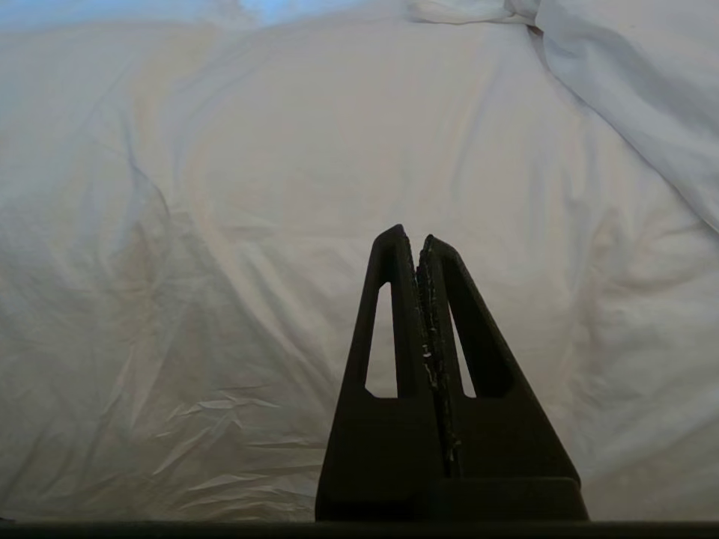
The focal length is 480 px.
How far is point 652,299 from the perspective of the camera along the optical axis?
0.294m

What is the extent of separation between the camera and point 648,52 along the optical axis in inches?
12.60

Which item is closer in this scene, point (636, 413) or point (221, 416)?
point (636, 413)

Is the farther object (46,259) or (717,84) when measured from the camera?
(46,259)

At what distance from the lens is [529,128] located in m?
0.343

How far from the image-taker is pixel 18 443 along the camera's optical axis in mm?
402

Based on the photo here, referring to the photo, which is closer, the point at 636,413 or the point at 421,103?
the point at 636,413

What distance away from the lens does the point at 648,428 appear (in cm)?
30.6

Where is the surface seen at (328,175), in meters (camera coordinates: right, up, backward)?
(-0.022, 0.067, -0.341)

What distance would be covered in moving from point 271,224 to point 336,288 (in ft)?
0.210

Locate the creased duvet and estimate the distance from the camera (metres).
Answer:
[200, 225], 0.335 metres

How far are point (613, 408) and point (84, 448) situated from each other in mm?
405

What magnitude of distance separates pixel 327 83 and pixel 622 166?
0.231 meters

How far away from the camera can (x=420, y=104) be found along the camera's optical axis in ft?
1.213

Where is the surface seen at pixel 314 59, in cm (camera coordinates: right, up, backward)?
(-4.0, 18.3, -41.9)

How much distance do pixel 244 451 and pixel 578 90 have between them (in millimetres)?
388

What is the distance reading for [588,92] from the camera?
1.136ft

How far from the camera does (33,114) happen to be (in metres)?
0.385
